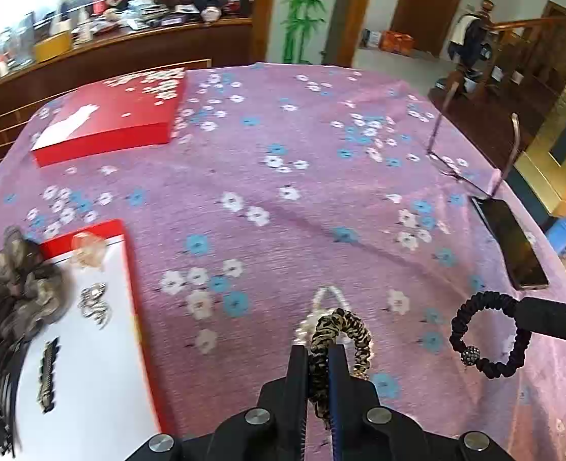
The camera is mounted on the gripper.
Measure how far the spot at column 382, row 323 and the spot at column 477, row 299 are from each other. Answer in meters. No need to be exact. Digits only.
0.12
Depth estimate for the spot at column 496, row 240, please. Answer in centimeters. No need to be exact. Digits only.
34
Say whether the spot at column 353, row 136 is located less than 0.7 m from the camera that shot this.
yes
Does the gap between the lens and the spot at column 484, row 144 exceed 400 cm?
no
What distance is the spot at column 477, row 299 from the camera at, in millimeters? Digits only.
162
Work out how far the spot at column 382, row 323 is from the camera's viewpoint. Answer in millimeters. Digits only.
266
